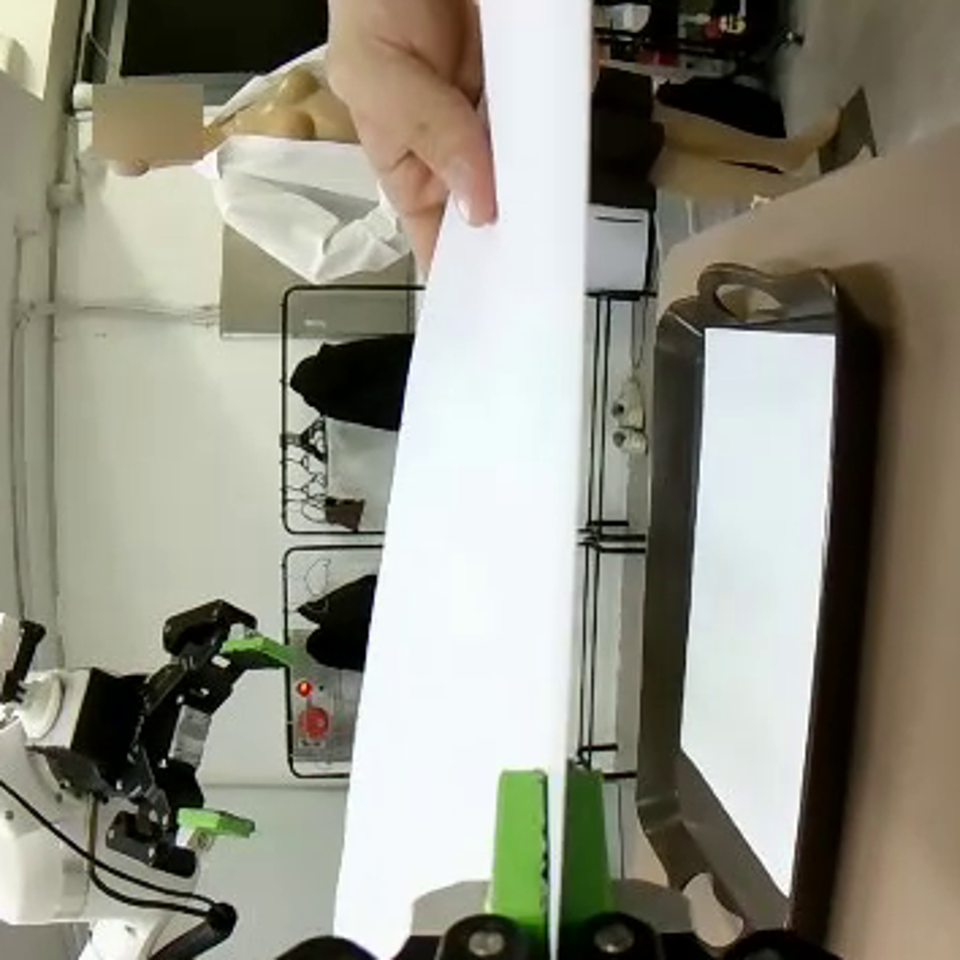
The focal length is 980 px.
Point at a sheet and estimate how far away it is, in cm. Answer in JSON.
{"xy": [766, 381], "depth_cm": 54.0}
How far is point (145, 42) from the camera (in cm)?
395.7
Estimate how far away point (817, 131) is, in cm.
215.4
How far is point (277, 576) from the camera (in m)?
4.36
